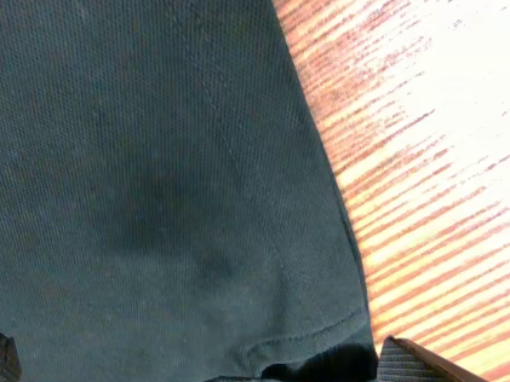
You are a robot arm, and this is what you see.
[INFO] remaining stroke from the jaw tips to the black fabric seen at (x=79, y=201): 3.1 cm.
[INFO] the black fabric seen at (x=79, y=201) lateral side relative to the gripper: Left.
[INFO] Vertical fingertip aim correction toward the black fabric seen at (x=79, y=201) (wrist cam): Up.
